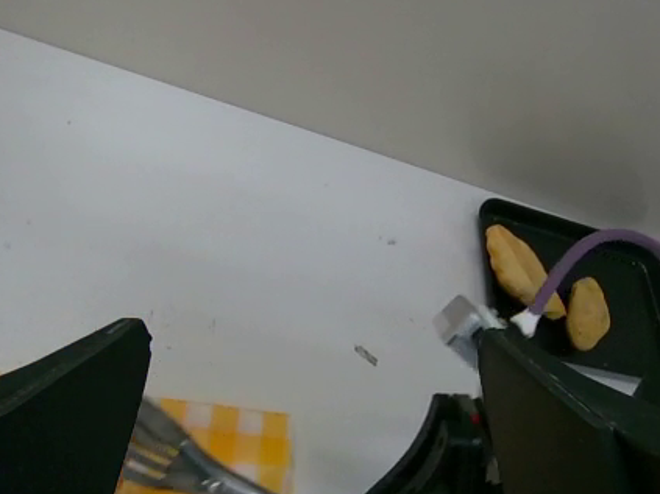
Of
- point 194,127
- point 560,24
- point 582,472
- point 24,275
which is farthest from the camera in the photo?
point 194,127

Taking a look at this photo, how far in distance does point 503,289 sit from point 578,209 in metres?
0.24

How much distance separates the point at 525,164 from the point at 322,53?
332 millimetres

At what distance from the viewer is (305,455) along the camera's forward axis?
601 millimetres

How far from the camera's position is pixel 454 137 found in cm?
82.2

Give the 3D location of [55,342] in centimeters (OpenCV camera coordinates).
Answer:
(-25.5, 8.8, 56.5)

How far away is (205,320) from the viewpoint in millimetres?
634

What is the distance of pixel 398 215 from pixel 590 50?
0.30 meters

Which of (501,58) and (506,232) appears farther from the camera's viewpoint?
(506,232)

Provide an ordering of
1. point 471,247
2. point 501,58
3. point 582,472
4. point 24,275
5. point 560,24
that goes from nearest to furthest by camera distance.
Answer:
point 582,472 < point 24,275 < point 560,24 < point 501,58 < point 471,247

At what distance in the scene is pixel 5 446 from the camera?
8.5 centimetres

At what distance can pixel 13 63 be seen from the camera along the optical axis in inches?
27.75

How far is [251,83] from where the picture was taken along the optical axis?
0.77m

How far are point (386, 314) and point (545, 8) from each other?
14.83 inches

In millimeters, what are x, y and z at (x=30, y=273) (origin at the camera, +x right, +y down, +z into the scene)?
(-288, 26, 589)

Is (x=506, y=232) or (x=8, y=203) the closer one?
(x=8, y=203)

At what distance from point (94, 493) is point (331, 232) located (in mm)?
646

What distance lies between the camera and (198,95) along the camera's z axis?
0.79 meters

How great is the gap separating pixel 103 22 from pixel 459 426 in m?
0.61

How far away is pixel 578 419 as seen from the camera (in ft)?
0.29

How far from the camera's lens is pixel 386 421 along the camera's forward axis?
2.146 ft

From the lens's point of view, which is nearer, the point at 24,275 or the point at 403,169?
the point at 24,275

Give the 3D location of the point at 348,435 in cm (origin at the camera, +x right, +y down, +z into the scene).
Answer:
(2.0, 19.6, 62.9)
